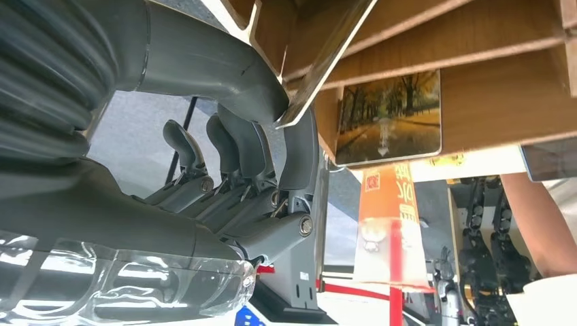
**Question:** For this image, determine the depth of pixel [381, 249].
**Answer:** about 325 mm

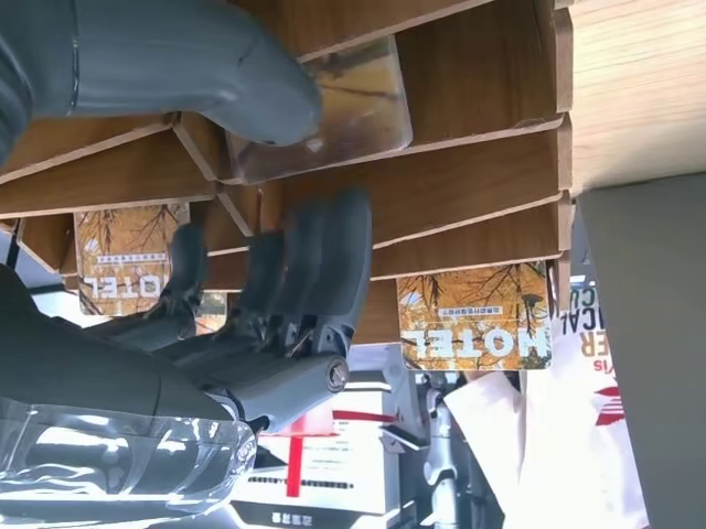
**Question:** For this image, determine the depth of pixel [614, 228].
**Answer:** about 343 mm

